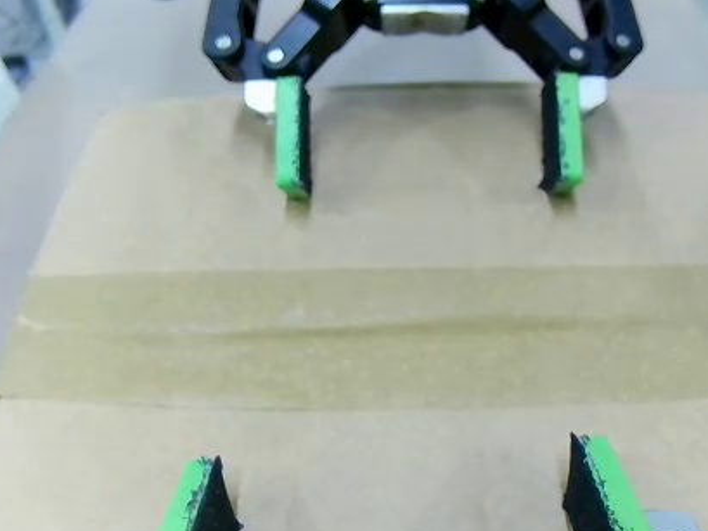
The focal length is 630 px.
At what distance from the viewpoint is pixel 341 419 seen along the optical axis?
17.4 centimetres

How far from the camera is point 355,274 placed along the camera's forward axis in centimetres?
21.0

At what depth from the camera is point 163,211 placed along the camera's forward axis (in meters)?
0.24

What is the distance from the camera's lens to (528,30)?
208 millimetres

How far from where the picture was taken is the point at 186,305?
0.695 feet

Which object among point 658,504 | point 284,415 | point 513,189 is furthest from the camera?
point 513,189

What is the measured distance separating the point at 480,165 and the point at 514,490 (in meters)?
0.13

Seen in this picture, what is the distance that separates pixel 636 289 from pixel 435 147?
97 millimetres

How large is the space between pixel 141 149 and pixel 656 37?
0.42 metres

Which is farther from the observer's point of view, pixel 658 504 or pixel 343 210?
pixel 343 210

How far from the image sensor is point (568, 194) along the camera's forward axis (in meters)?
0.22

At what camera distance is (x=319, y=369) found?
0.611 ft

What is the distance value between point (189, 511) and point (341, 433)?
0.06 meters

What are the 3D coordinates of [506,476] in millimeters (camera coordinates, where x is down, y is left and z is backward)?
(55, -40, -154)

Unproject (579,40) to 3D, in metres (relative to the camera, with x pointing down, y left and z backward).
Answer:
(-0.080, -0.078, -0.202)

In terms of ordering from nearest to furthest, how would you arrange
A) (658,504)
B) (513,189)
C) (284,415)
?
(658,504)
(284,415)
(513,189)

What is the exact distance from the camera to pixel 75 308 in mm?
218

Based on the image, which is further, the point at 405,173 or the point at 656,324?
the point at 405,173

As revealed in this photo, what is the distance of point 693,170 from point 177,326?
20.2 cm

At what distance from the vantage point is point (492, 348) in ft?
0.60

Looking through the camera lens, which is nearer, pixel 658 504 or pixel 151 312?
pixel 658 504

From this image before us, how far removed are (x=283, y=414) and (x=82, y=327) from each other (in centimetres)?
8.7

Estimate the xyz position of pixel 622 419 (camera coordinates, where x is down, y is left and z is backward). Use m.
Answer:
(0.043, -0.076, -0.164)
